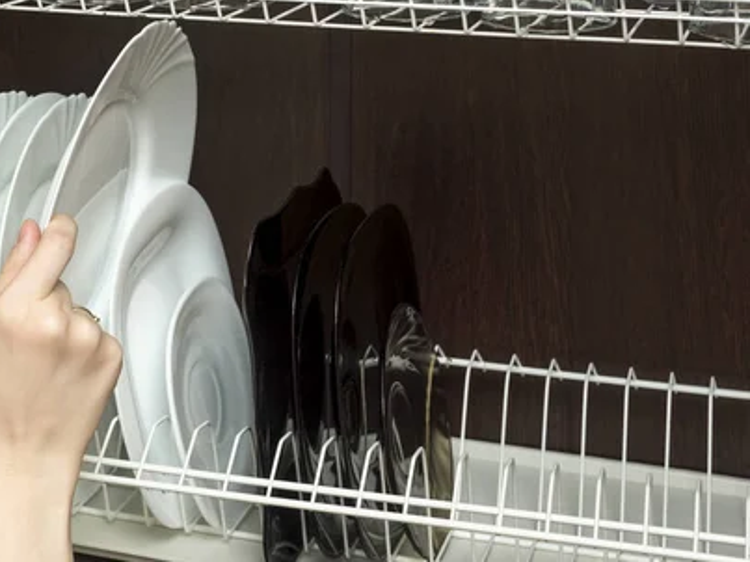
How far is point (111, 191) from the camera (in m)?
1.925
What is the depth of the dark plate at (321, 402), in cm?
181.7
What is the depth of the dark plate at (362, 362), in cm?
185.4
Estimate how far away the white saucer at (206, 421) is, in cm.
193.6
